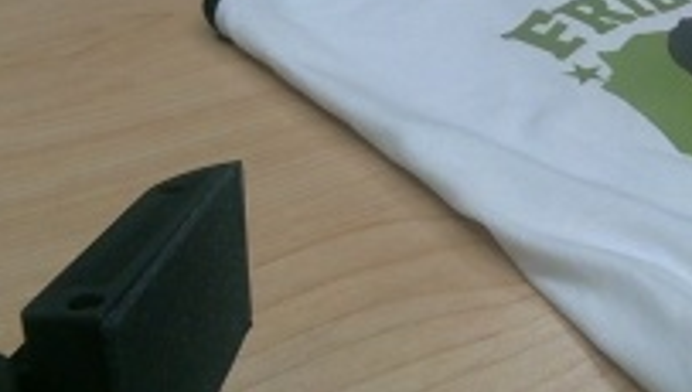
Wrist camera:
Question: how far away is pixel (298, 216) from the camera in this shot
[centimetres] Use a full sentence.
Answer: Pixel (298, 216) has a depth from the camera of 19.7 centimetres.

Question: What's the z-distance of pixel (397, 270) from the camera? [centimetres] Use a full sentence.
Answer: The range from the camera to pixel (397, 270) is 17.9 centimetres.

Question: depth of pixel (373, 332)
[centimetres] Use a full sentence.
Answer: Pixel (373, 332) sits 16.5 centimetres from the camera.

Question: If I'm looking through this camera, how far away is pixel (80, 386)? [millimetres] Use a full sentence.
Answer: In this image, the depth of pixel (80, 386) is roughly 68 millimetres.

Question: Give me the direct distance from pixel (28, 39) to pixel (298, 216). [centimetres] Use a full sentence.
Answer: The estimated distance from pixel (298, 216) to pixel (28, 39) is 15.1 centimetres.

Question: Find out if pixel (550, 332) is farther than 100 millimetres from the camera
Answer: Yes.

